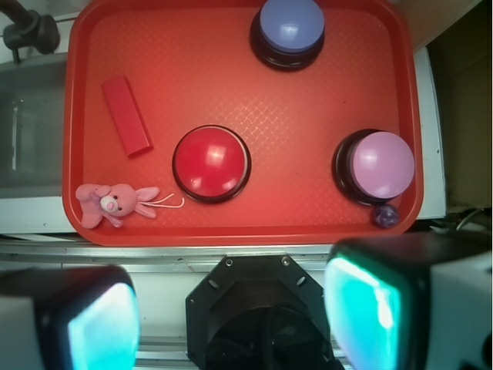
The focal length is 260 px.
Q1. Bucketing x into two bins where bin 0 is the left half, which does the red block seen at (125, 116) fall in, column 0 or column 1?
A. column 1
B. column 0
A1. B

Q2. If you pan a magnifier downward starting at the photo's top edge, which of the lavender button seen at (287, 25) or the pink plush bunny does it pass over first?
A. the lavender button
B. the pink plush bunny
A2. A

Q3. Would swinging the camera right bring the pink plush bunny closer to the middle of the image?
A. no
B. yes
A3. A

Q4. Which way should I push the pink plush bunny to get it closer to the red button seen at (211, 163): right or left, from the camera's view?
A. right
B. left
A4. A

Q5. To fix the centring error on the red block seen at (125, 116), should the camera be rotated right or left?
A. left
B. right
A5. A

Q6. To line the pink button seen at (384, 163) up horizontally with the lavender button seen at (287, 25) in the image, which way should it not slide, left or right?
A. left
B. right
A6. B

